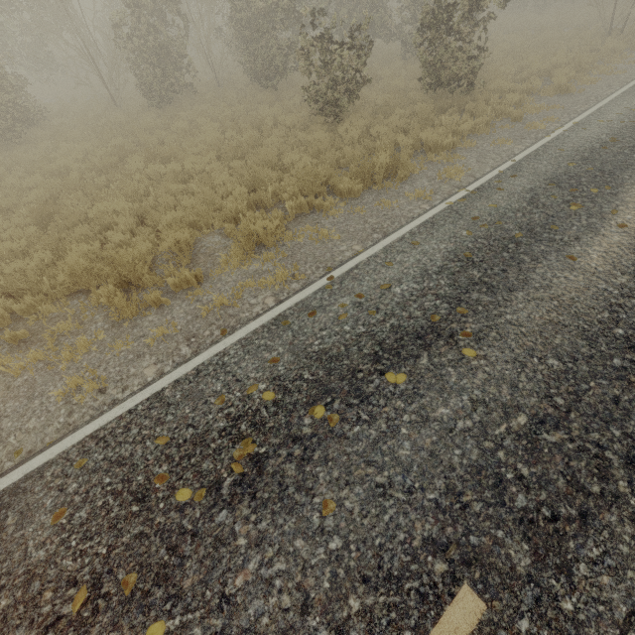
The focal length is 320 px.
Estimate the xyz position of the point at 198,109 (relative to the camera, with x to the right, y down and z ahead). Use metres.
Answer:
(-5.33, -9.35, 14.28)

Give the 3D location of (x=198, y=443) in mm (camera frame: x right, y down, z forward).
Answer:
(-1265, 1339, 3387)

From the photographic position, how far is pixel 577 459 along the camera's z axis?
110 inches

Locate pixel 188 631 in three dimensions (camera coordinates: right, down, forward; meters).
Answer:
(-0.95, 2.30, 2.33)

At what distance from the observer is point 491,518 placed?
8.46 feet

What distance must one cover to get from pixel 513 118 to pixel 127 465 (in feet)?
41.4

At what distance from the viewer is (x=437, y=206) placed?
20.9ft

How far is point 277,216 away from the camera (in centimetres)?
664

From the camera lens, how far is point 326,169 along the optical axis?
7.49 meters

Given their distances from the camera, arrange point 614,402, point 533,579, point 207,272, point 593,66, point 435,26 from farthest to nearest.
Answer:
1. point 593,66
2. point 435,26
3. point 207,272
4. point 614,402
5. point 533,579

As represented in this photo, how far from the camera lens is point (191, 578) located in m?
2.54

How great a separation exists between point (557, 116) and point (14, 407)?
1442cm

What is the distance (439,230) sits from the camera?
571 centimetres

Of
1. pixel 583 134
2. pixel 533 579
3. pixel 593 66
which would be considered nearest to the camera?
pixel 533 579

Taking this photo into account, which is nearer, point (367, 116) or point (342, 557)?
point (342, 557)

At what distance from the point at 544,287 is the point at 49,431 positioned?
6.67m

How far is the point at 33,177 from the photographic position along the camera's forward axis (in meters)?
10.3

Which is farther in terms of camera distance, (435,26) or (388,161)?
(435,26)

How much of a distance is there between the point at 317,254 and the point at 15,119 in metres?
17.2

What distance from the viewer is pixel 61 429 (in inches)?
155

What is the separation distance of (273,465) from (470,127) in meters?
10.4

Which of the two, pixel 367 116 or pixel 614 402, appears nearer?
pixel 614 402

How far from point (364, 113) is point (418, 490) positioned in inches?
459
